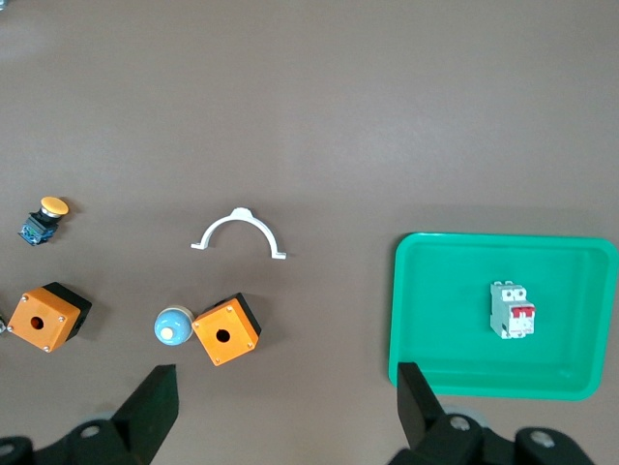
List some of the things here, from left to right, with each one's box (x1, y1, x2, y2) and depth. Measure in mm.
1. orange box: [7, 283, 91, 353]; 578 mm
2. blue round object: [154, 306, 192, 346]; 599 mm
3. white plastic arch handle: [192, 207, 286, 260]; 588 mm
4. orange box: [193, 294, 261, 365]; 567 mm
5. green plastic tray: [389, 232, 618, 400]; 608 mm
6. white circuit breaker: [490, 281, 536, 339]; 535 mm

